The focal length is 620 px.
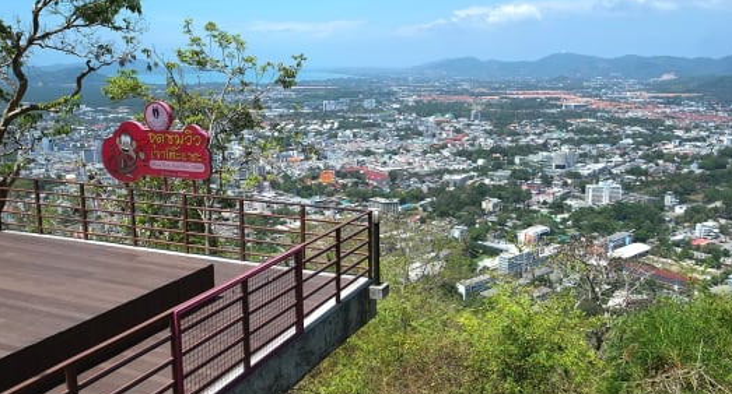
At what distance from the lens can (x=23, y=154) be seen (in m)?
14.4

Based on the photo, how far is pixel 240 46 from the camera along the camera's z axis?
1550 centimetres

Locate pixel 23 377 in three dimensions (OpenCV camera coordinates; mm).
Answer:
(-2524, 1332, 4609)

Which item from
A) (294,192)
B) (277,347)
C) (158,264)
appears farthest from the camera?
(294,192)

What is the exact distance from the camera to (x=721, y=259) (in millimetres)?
28708

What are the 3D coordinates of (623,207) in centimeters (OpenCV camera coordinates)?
(1864, 75, 4498)

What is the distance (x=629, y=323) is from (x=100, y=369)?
5149mm

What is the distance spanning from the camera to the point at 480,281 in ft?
81.9

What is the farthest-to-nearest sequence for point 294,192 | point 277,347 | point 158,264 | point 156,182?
1. point 294,192
2. point 156,182
3. point 158,264
4. point 277,347

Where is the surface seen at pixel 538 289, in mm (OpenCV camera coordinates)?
(4525, 2441, 16393)

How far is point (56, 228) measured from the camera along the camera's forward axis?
29.1ft

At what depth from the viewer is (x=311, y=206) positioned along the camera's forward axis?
719cm

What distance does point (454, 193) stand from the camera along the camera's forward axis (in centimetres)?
4966

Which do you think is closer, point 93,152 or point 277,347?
point 277,347

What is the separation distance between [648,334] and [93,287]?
17.5ft

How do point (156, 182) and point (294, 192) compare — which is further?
point (294, 192)

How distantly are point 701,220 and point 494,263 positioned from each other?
2446cm

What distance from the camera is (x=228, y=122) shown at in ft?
50.2

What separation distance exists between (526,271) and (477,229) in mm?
21530

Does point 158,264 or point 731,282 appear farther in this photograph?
point 731,282

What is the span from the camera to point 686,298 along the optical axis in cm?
936

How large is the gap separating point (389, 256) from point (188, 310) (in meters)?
13.4

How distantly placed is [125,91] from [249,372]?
10.9 meters
